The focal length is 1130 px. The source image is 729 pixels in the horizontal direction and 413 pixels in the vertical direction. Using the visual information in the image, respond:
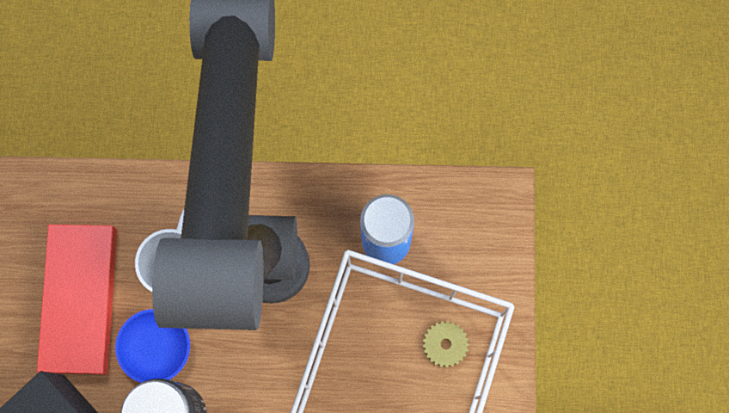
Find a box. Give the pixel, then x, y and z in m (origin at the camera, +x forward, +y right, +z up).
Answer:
[77, 299], at (1.207, -0.307, -0.100)

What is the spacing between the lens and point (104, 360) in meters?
1.198

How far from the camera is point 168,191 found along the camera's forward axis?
1.253 m

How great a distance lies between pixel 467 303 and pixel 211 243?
0.502 meters

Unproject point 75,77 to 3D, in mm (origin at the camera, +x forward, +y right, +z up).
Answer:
(2239, -575, 255)

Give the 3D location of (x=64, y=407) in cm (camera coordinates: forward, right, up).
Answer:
(112.0, -29.8, -20.0)

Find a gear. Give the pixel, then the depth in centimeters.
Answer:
(441, 353), 120.5 centimeters

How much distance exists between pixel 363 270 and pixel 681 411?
109.8 centimetres

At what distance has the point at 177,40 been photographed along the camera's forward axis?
2252 mm

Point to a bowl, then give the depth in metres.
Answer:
(150, 348), 1.215 metres

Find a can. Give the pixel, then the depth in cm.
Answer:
(387, 228), 110.6 cm

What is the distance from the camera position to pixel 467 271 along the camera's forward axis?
123.2cm

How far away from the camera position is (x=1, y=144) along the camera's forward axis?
2214mm

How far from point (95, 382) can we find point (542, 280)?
112.9 centimetres

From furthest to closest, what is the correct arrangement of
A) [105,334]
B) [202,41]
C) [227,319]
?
1. [105,334]
2. [202,41]
3. [227,319]

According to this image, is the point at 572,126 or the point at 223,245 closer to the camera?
the point at 223,245

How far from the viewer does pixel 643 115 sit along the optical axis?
221.0 cm

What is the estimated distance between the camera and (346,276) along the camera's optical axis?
1.226m

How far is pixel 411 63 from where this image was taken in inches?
88.06

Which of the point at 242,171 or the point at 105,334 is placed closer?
the point at 242,171

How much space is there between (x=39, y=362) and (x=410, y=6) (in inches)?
50.53
